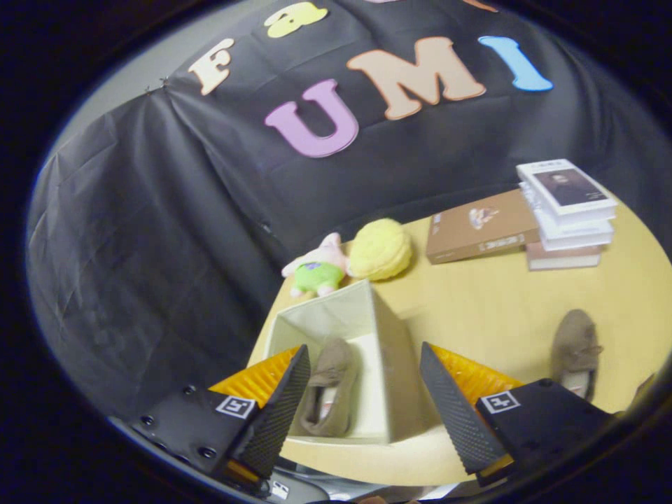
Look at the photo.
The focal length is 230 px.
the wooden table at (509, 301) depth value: 32.8 centimeters
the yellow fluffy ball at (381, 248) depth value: 52.1 centimeters
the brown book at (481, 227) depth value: 43.9 centimeters
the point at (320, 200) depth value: 92.3 centimeters
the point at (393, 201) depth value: 84.2 centimeters
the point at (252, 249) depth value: 102.9 centimeters
